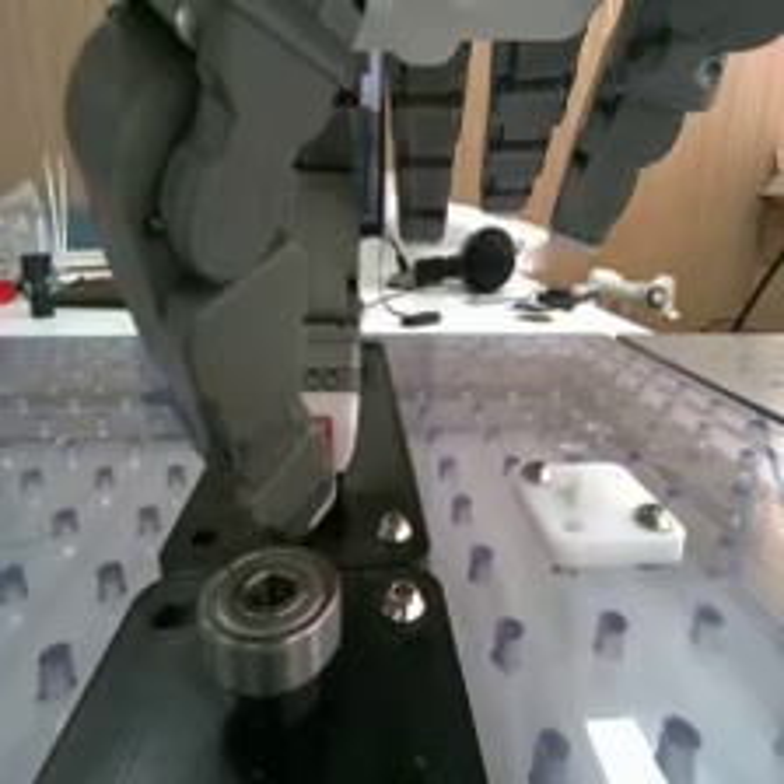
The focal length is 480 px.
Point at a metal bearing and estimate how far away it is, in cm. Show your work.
Location: (271, 617)
Opposite edges: (201, 621), (341, 621)
Size in the image = 341 − 201 = 140 px
Physical size ≈ 2.3 cm
Distance from the camera = focal length × physical size ÷ size in the image = 480 × 2.3 ÷ 140 = 7.9 cm
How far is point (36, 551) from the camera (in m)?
0.136
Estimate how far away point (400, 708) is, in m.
0.085
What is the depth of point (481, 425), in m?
0.216
